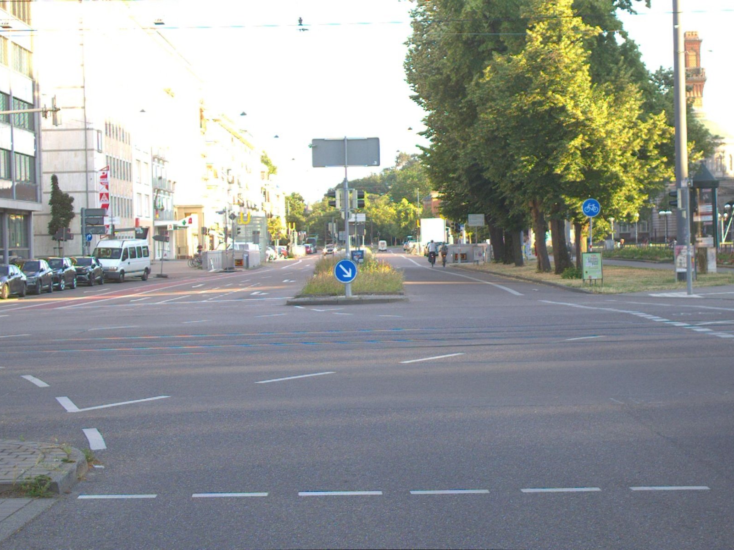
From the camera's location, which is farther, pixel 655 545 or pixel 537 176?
pixel 537 176

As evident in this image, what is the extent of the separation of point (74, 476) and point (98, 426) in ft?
12.4

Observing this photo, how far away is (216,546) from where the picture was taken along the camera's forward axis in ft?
27.6

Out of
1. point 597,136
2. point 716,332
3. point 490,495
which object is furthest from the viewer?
point 597,136

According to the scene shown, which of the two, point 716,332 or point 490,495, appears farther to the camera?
point 716,332

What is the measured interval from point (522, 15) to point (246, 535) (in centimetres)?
6053

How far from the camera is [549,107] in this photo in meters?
60.1

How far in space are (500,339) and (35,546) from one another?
15.9 metres

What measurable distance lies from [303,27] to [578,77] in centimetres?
3267

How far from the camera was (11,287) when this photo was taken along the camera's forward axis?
211 ft

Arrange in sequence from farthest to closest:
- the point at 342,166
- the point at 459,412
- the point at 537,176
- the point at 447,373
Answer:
1. the point at 537,176
2. the point at 342,166
3. the point at 447,373
4. the point at 459,412

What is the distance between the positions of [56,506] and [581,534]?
3228mm

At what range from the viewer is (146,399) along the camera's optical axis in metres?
16.0

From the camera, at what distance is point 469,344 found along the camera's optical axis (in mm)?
22869

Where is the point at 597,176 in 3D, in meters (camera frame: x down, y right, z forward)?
(-3.65, 8.62, 58.70)

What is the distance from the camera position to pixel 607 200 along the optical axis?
51954 mm

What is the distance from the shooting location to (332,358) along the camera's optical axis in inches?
812

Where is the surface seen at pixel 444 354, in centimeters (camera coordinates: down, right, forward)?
(106, 103, 2100)

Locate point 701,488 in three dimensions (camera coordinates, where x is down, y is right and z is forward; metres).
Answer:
(1.38, 2.18, 10.23)

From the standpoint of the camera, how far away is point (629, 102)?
6031 cm

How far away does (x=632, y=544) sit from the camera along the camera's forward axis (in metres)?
8.34

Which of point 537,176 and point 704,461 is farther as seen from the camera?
point 537,176

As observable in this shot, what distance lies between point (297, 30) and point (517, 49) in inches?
1610
